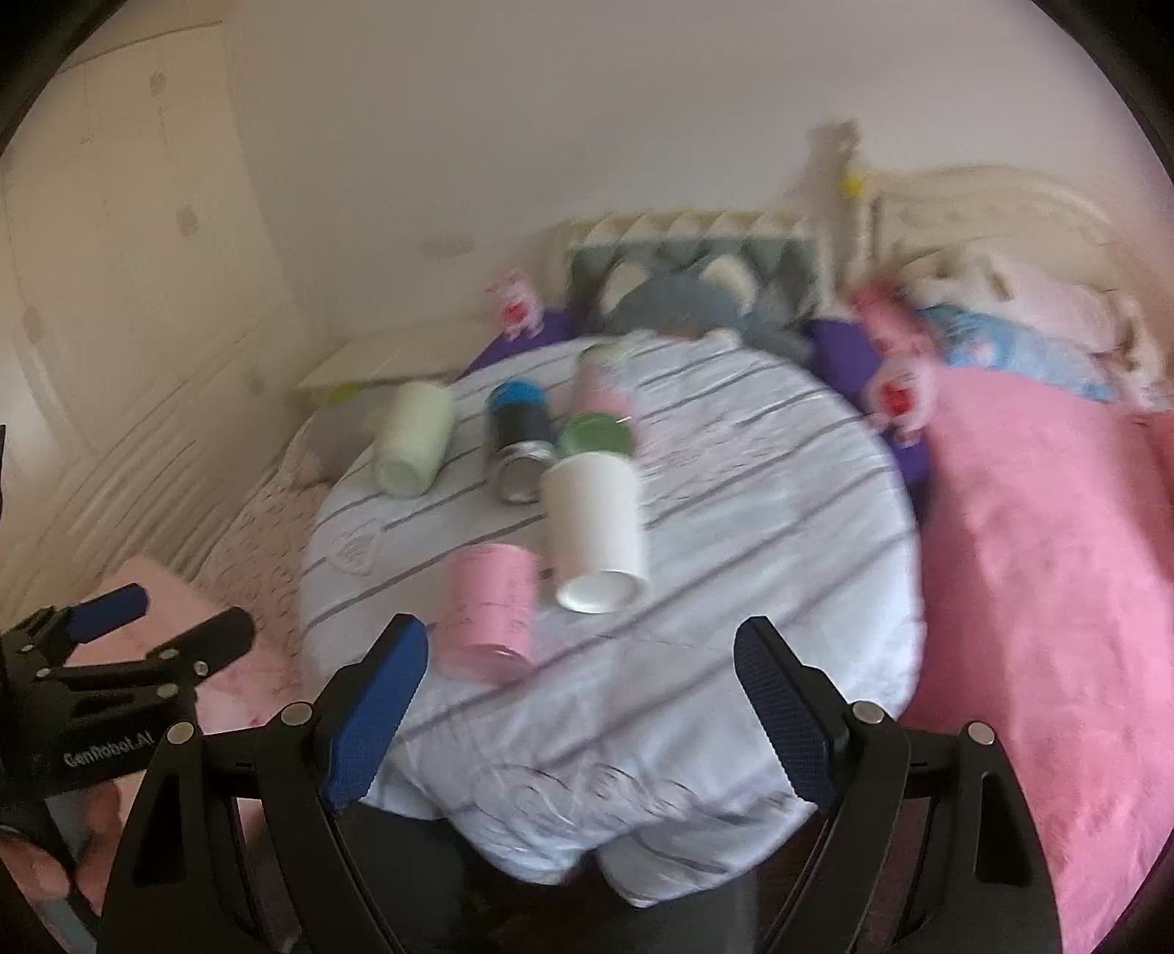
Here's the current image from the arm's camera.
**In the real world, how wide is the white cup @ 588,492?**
approximately 5.9 centimetres

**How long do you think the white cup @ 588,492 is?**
approximately 10.4 centimetres

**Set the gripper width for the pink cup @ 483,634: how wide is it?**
approximately 4.8 centimetres

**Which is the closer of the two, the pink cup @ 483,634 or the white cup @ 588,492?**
the pink cup

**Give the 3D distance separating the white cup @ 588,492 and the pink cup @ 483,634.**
approximately 11.0 centimetres

